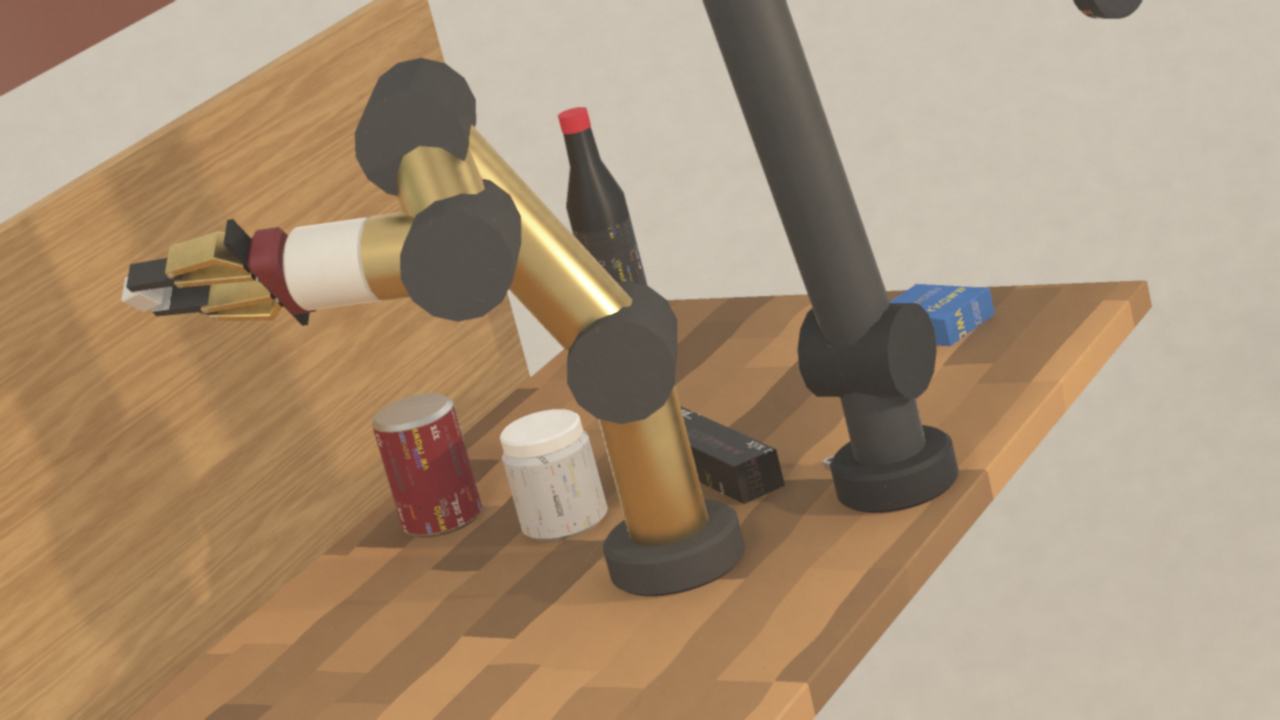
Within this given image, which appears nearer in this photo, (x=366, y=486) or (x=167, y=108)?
(x=366, y=486)

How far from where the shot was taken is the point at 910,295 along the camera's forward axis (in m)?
2.818

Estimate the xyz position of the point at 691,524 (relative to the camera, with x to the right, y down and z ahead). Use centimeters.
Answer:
(4.2, 13.3, 240.0)

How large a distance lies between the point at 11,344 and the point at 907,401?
75.8cm

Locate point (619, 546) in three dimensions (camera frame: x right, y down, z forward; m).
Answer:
(-0.017, 0.152, 2.419)

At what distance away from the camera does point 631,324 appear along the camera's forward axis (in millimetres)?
2317

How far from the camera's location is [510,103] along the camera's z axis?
6842mm

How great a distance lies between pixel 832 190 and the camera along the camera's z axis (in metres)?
2.341

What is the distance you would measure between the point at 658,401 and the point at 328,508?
2.118ft

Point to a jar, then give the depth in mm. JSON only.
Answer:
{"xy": [552, 475], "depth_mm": 2521}

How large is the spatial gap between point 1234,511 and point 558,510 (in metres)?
1.693

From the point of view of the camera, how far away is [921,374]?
7.965 ft

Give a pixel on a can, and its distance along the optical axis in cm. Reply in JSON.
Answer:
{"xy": [427, 465], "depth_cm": 259.4}

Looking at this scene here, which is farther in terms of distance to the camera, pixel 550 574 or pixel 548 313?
pixel 550 574

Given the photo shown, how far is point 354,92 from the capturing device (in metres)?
2.944

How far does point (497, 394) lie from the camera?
314.6 cm

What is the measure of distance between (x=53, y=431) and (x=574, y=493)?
1.487 feet

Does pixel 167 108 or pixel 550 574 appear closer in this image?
pixel 550 574

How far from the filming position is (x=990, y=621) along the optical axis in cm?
385.8
